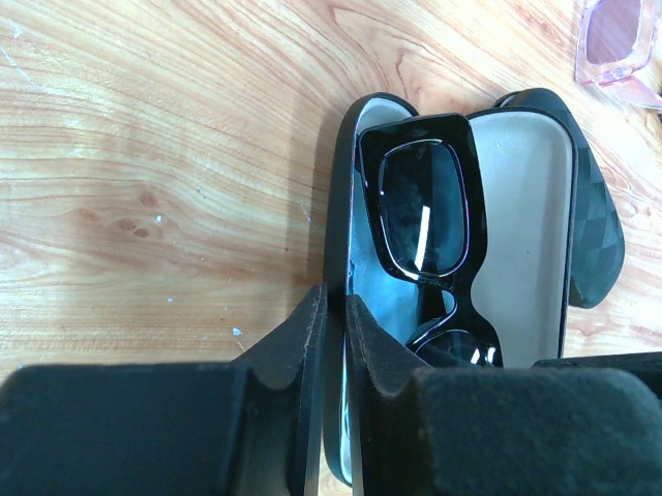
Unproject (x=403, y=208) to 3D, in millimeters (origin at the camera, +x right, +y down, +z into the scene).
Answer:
(25, -17, 154)

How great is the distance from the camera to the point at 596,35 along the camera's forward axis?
0.272 metres

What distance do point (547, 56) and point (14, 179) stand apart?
29.4cm

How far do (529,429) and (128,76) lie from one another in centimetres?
14.6

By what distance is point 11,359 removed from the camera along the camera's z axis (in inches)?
4.63

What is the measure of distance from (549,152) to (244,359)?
0.469 ft

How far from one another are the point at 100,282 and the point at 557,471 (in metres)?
0.136

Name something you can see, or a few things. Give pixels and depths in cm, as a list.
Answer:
- open hard case (523, 238): 16.8 cm

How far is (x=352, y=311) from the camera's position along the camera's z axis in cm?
12.1

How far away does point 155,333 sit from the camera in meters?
0.140

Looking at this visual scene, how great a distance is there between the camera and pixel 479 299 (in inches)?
6.67

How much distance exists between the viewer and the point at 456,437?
0.031 meters

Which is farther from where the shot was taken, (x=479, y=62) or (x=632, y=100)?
(x=632, y=100)

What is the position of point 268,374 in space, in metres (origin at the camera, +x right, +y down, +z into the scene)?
(-0.012, 0.022, 0.073)

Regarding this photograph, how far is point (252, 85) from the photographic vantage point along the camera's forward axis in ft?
0.500

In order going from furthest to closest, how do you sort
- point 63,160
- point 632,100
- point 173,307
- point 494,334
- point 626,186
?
point 626,186
point 632,100
point 494,334
point 173,307
point 63,160

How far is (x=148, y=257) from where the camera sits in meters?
0.137

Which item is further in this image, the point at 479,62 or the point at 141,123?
the point at 479,62
